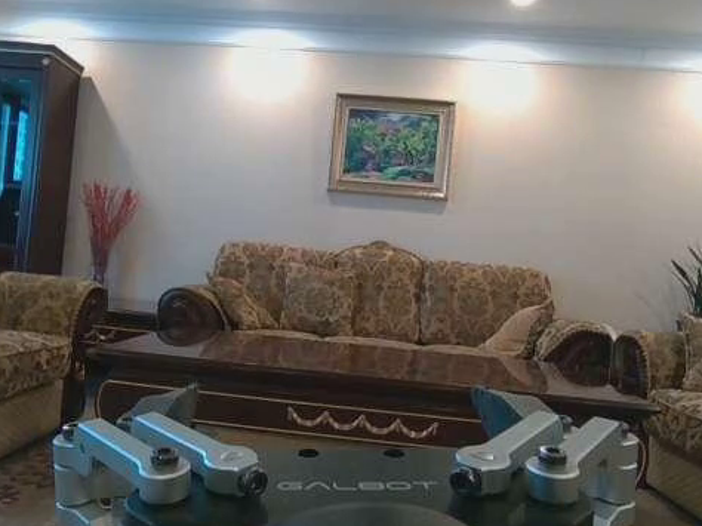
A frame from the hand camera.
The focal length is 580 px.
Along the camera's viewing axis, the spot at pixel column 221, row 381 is 1.8 meters out.
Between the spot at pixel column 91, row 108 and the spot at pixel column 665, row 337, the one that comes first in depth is the spot at pixel column 665, row 337.
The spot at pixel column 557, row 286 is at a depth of 3.9 meters.
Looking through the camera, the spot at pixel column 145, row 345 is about 1.9 meters away.
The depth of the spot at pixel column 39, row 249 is 3.6 meters.
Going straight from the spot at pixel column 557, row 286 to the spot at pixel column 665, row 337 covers 1.2 meters.
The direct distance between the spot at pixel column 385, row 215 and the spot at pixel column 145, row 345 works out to 2.3 meters.
